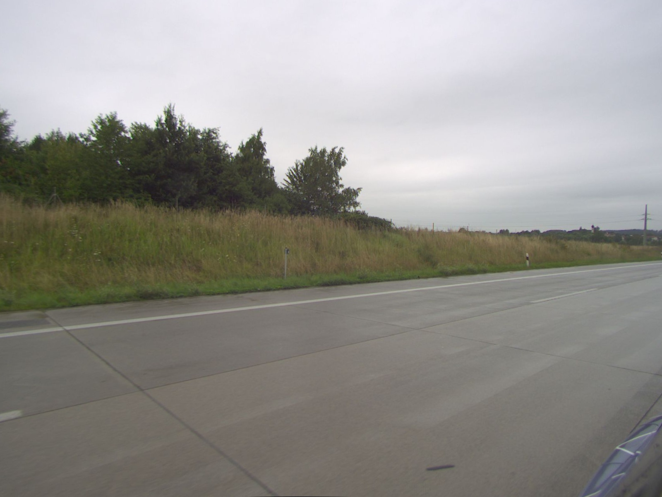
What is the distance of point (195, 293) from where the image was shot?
461 inches

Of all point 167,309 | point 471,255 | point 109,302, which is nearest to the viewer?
point 167,309

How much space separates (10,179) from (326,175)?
28315 mm

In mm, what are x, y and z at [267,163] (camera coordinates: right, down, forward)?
(-8321, -10726, 53263)

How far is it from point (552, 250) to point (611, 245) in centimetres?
2691

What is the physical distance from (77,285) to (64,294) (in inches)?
39.6

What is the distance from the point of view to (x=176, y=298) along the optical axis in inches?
436

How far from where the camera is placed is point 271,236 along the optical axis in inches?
847

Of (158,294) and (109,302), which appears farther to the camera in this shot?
(158,294)

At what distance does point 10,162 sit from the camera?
1120 inches

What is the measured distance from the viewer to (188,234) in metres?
18.1

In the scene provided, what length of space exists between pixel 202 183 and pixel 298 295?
1140 inches

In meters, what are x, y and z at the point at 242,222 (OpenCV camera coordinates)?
(-4.62, -1.33, 21.15)

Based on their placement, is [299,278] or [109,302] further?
[299,278]

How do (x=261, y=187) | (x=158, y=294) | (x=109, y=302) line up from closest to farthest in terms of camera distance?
(x=109, y=302)
(x=158, y=294)
(x=261, y=187)

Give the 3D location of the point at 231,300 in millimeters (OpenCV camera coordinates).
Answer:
(-2611, 1312, 10555)

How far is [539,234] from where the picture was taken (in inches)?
1894

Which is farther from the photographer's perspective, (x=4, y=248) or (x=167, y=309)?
(x=4, y=248)

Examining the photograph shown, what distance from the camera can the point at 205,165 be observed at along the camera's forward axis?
1538 inches

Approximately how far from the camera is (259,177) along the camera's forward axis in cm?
4527

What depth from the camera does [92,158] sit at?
30418mm

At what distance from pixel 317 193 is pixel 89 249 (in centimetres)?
3281

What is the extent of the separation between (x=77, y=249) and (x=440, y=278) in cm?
1474
